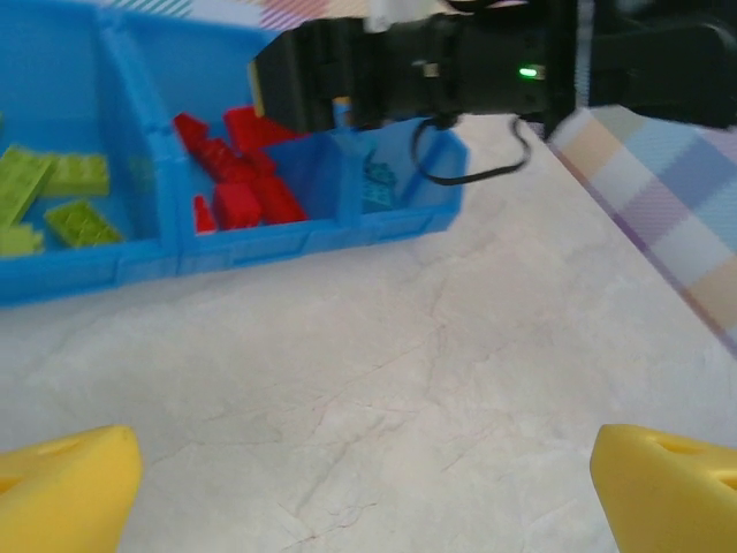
Quick one: the point at (x=367, y=115) or the point at (x=187, y=237), which is farther out from the camera?
=> point at (x=187, y=237)
Out of the point at (x=707, y=45) and the point at (x=99, y=377), which one is the farther away?
=> point at (x=99, y=377)
Quick one: depth of the point at (x=76, y=535)? Report lengths in inches.
=> 2.9
Depth to the point at (x=182, y=408), please. Report lengths in inches.
=> 12.4
Estimate how far from the lens the point at (x=438, y=419) is. Report lengths in inches.
=> 15.4
What's the spatial distance between the point at (x=438, y=419) and the point at (x=182, y=408)? Report lengths in inches.
=> 8.2
Please compute the straight-line distance between the point at (x=367, y=115) and the point at (x=99, y=377). Report lengths in inches.
=> 9.8
